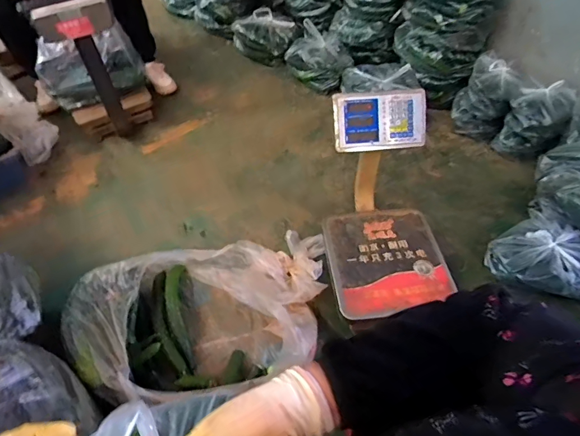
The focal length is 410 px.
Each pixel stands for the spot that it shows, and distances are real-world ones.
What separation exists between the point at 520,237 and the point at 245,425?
1.015m

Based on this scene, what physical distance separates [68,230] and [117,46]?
72.3cm

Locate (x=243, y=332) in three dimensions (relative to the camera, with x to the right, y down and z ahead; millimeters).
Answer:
(-119, 295, 1049)

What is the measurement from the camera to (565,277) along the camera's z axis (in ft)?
3.437

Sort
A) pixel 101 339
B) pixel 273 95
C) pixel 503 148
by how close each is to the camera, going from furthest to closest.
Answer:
pixel 273 95
pixel 503 148
pixel 101 339

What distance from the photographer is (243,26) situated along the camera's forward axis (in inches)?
76.71

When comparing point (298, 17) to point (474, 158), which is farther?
point (298, 17)

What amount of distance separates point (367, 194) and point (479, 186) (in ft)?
1.442

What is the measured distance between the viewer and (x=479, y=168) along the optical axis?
1584 mm

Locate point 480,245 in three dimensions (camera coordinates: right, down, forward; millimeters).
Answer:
(621, 88, 1321)

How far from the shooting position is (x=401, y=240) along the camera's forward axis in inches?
44.99

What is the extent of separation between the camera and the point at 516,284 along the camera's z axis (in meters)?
1.082

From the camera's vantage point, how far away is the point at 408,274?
3.425ft

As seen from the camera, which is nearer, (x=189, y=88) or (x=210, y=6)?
(x=189, y=88)

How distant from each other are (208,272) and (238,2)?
1.555 meters

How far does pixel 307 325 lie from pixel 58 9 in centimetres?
110.8

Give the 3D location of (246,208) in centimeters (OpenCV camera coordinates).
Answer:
(-14.3, -3.2, 134.0)

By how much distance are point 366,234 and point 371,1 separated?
3.590ft

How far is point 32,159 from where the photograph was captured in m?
1.478

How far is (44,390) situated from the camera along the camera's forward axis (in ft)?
2.290

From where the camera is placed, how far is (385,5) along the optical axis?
5.476 ft

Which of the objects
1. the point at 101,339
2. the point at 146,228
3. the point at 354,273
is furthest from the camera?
the point at 146,228

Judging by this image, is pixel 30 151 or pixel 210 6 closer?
pixel 30 151
